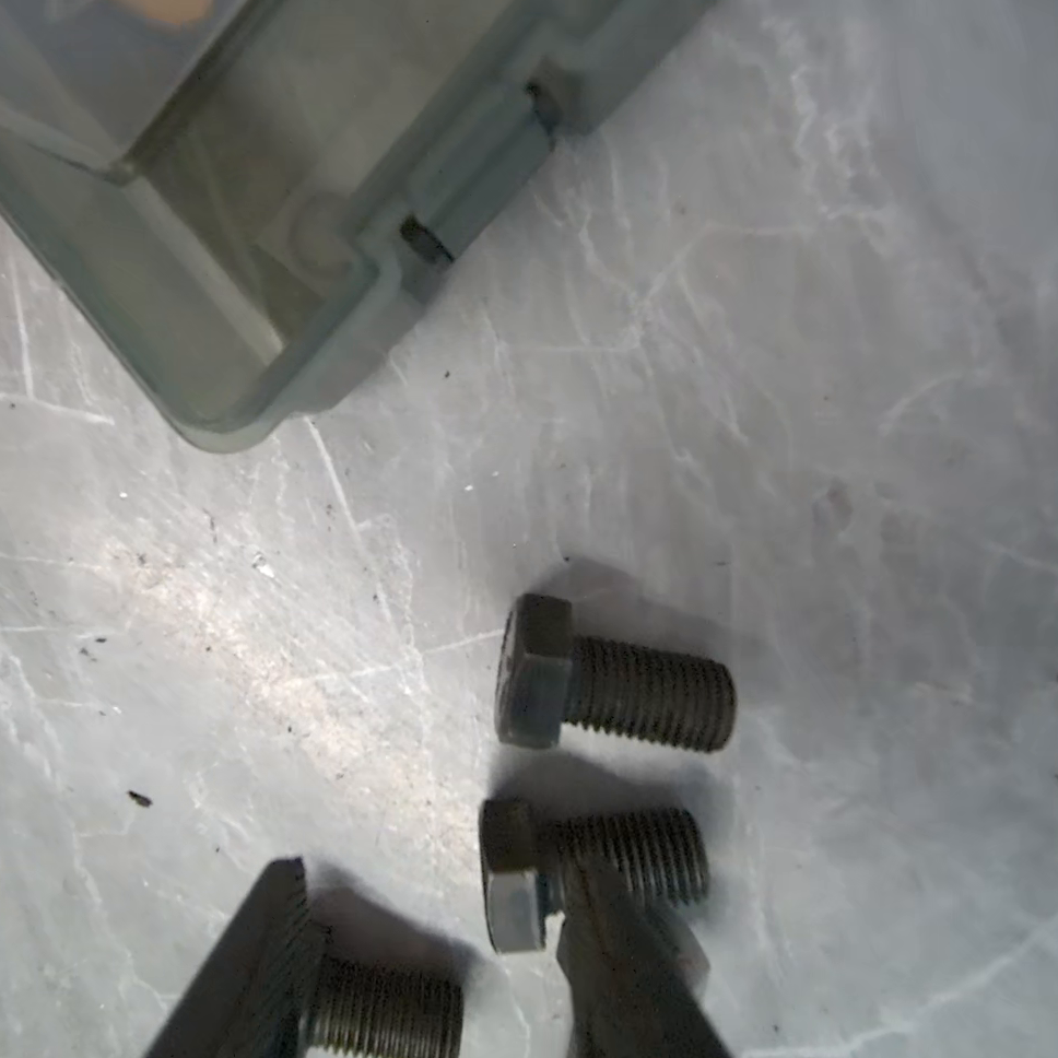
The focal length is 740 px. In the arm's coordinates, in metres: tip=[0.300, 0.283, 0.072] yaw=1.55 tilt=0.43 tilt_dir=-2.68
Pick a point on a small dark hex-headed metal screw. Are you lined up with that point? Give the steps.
Small dark hex-headed metal screw: pixel (609, 685)
Where the gripper would land: (488, 717)
Error right in the image ≈ 0.023 m
Error up in the image ≈ 0.012 m
Image right, in the arm's axes = (cos(yaw), sin(yaw)) = (cos(1.55), sin(1.55)) = (0.021, 1.000)
Image up, in the arm's axes = (-sin(yaw), cos(yaw)) = (-1.000, 0.021)
Move = error right × image right + error up × image up = 0.023 × (0.021, 1.000) + 0.012 × (-1.000, 0.021) = (-0.012, 0.023) m
New position = tip + move = (0.300, 0.283) + (-0.012, 0.023) = (0.288, 0.306) m
Length of the move = √((-0.012)² + 0.023²) = 0.026 m
Lined up (within 0.02 m)? 0.026 ≥ 0.02, so no
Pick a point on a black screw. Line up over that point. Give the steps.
Black screw: pixel (384, 1013)
Where the gripper would land: (488, 717)
Error right in the image ≈ -0.019 m
Error up in the image ≈ -0.053 m
Image right, in the arm's axes = (cos(yaw), sin(yaw)) = (cos(1.55), sin(1.55)) = (0.021, 1.000)
Image up, in the arm's axes = (-sin(yaw), cos(yaw)) = (-1.000, 0.021)
Move = error right × image right + error up × image up = -0.019 × (0.021, 1.000) + (-0.053) × (-1.000, 0.021) = (0.053, -0.020) m
New position = tip + move = (0.300, 0.283) + (0.053, -0.020) = (0.353, 0.263) m
Length of the move = √(0.053² + (-0.020)²) = 0.057 m
Lined up to begin with (within 0.02 m)? 0.057 ≥ 0.02, so no
